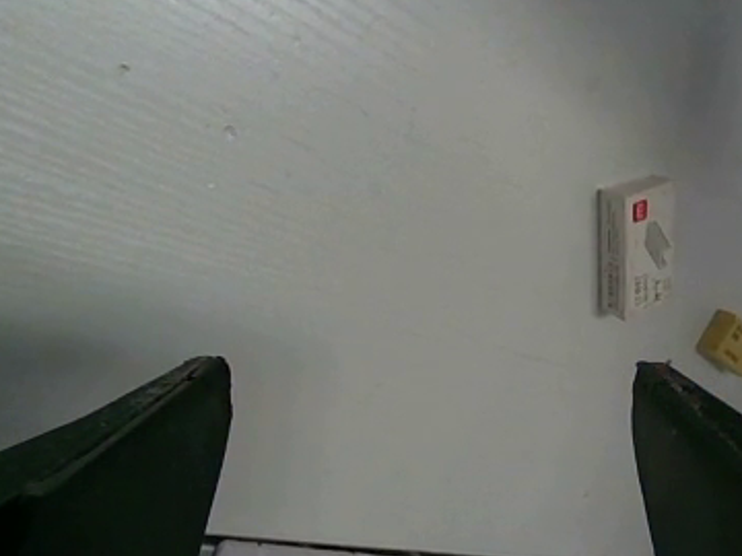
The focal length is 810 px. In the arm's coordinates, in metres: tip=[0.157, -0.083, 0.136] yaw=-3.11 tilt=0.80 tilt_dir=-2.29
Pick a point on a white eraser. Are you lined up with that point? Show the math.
White eraser: at (639, 206)
Spot straight below the gripper: (206, 228)
Offset right in the picture ≈ 0.169 m
Offset up in the picture ≈ -0.013 m, after correcting for the viewing angle (in raw pixels, the point is above the landing spot)
Picture right, in the arm's axes = (cos(yaw), sin(yaw)) = (cos(-3.11), sin(-3.11)) = (-1.000, -0.032)
Picture up, in the arm's axes = (-sin(yaw), cos(yaw)) = (0.032, -1.000)
Move = offset right · picture right + offset up · picture up = 0.169 · (-1.000, -0.032) + (-0.013) · (0.032, -1.000) = (-0.169, 0.008) m
Goal = tip + move = (0.157, -0.083) + (-0.169, 0.008) = (-0.012, -0.075) m
Length of the move = √((-0.169)² + 0.008²) = 0.169 m
Lined up (within 0.02 m)? 0.169 ≥ 0.02, so no
